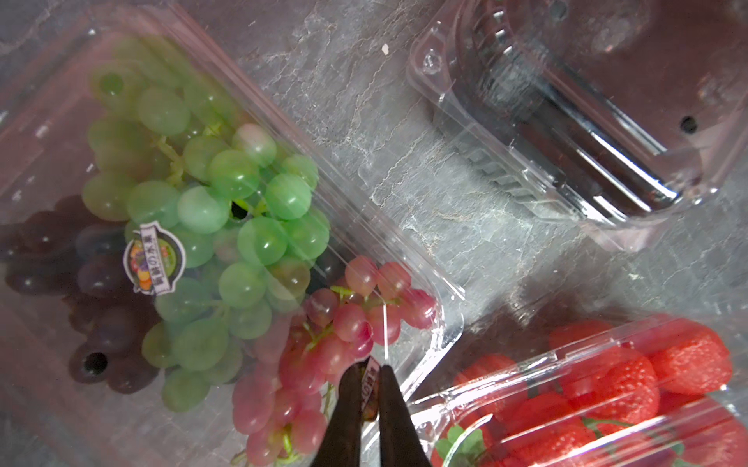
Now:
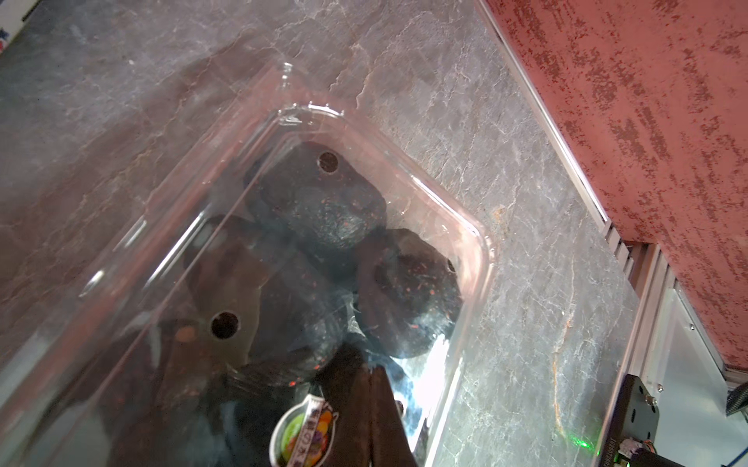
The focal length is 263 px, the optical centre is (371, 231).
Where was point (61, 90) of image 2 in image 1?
out of view
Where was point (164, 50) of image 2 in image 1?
out of view
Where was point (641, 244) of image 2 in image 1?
out of view
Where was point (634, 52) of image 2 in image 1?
out of view
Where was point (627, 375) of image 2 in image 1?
out of view
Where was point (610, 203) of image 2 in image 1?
out of view
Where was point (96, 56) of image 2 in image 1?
out of view
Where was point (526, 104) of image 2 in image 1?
out of view
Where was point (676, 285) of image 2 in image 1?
out of view
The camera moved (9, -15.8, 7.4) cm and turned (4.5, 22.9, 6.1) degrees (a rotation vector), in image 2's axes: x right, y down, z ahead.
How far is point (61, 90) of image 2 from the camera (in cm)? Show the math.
Match in image 1: out of view, so can't triangulate
Depth: about 13.8 cm
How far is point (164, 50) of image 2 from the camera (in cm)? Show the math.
Match in image 1: out of view, so can't triangulate
Depth: about 16.1 cm
